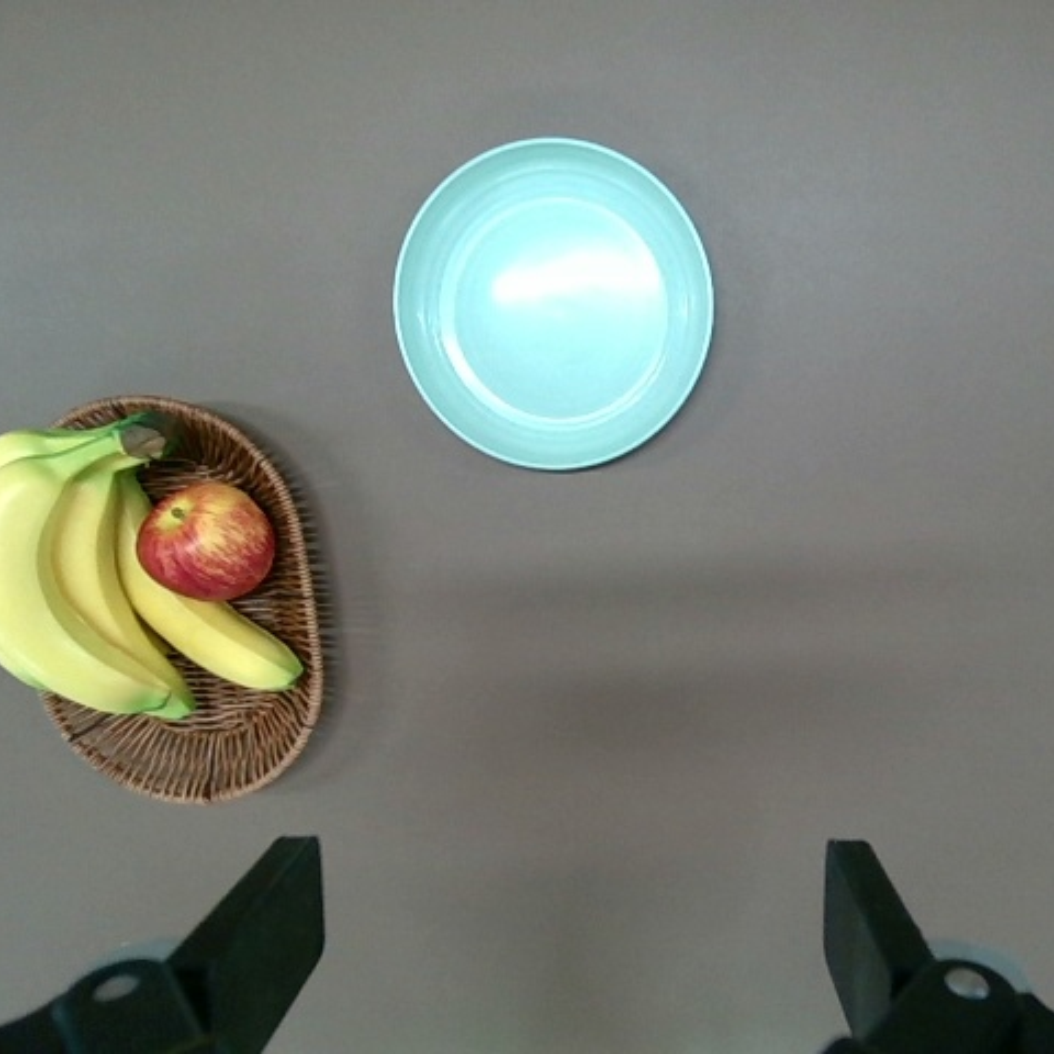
Operator: To reach the brown wicker basket at (214, 749), does the pale mint plate at (554, 301) need to go left or right, judging by the image?
(1) left
(2) right
Robot: (1)
Operator: Based on the image, is the pale mint plate at (554, 301) less than 300mm across?
(1) No
(2) Yes
Robot: (2)
Operator: If the pale mint plate at (554, 301) were slid to the brown wicker basket at (214, 749), which way would it move in the image, down or up?
(1) up
(2) down
Robot: (2)
